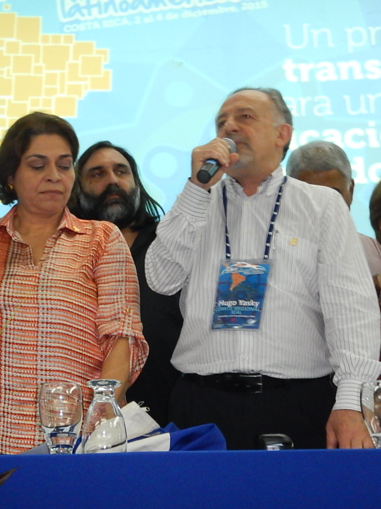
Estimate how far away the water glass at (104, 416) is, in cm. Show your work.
Edges: (104, 379), (104, 452)
Physical size ≈ 13.7 cm
Size in pixels = 452 - 379 = 73 px
Focal length ≈ 1050 px
Distance = focal length * physical size / size in pixels = 1050 * 13.7 / 73 = 197.1 cm
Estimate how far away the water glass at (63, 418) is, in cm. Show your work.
Edges: (60, 381), (60, 454)
Physical size ≈ 13.6 cm
Size in pixels = 454 - 381 = 73 px
Distance = focal length * physical size / size in pixels = 1050 * 13.6 / 73 = 195.6 cm
